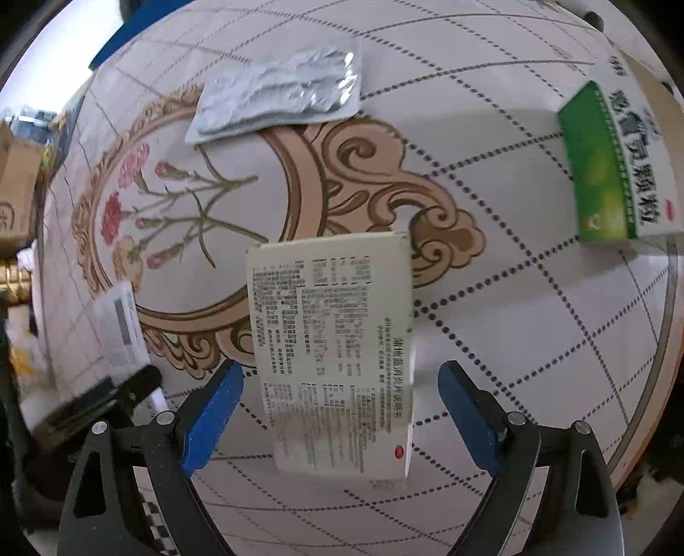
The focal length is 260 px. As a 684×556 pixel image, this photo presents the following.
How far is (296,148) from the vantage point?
128mm

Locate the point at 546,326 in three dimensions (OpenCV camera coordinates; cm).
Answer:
(10.8, 1.9, 10.6)

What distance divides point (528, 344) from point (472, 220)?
0.070m

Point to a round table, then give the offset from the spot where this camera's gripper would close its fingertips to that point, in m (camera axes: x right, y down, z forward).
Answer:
[535,321], offset (0.098, -0.020, -0.022)

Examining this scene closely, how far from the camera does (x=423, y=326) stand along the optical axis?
4.79 inches

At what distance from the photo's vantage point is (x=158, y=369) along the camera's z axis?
0.159m

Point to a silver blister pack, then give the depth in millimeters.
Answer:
[278, 107], 127 millimeters

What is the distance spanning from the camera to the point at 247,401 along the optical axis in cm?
14.8

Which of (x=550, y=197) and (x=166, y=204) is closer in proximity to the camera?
(x=550, y=197)

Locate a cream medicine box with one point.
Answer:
[338,355]

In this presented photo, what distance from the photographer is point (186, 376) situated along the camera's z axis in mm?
153

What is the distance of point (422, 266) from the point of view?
0.120m

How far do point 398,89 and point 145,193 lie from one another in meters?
0.191

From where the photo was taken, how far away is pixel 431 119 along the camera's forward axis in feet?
0.367

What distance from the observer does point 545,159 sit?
0.326 ft

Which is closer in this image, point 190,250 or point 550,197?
point 550,197

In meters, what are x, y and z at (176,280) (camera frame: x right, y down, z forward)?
(-0.107, -0.006, 0.149)

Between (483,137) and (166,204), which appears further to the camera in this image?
(166,204)

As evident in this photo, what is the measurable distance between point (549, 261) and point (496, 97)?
3.84 inches

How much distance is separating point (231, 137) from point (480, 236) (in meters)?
0.153
